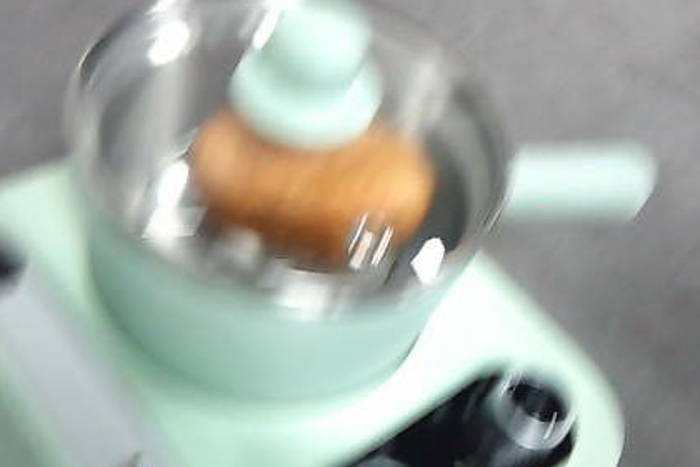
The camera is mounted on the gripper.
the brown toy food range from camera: 0.27 m
